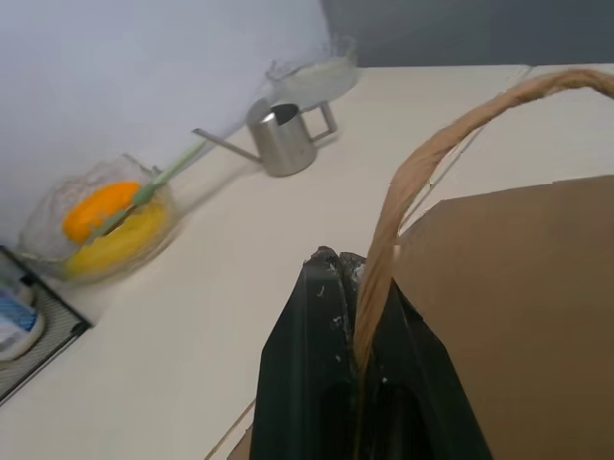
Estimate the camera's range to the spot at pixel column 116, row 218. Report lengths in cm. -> roughly 43.8 cm
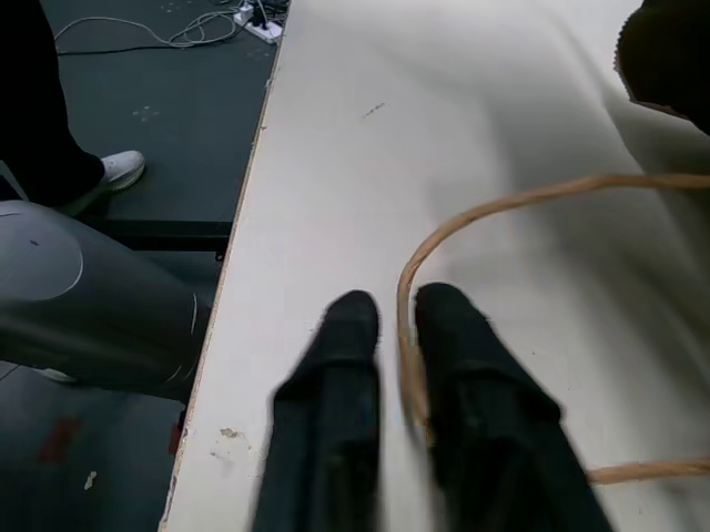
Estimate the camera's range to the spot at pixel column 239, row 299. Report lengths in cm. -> roughly 12.7 cm
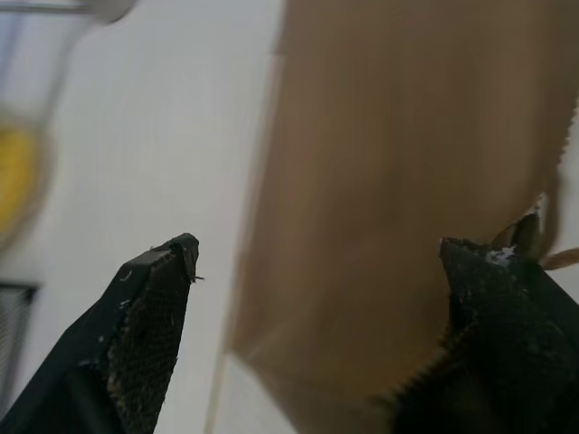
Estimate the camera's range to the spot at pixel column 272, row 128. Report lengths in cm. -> roughly 25.3 cm
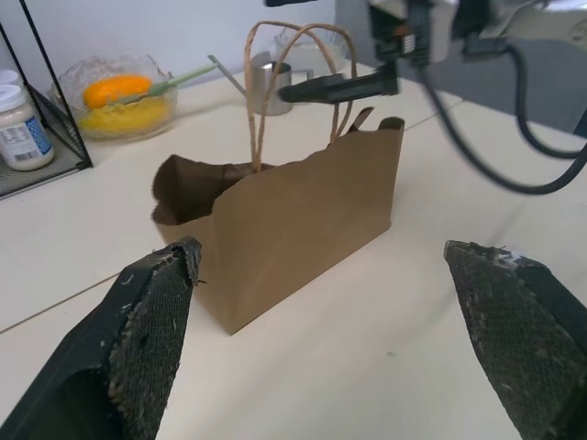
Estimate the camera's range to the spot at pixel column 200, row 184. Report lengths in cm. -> roughly 25.4 cm
